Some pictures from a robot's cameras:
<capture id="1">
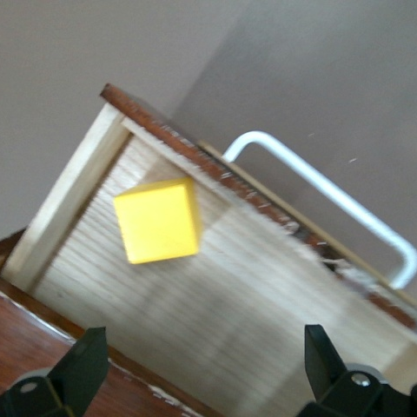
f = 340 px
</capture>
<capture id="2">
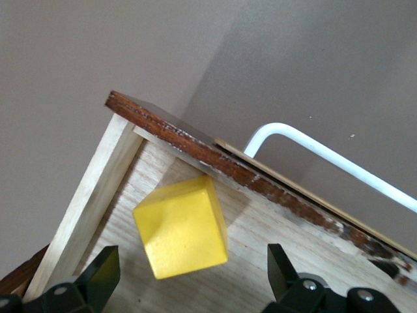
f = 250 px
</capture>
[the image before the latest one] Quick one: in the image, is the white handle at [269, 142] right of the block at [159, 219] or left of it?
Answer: right
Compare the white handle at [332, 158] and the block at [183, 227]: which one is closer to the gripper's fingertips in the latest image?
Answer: the block
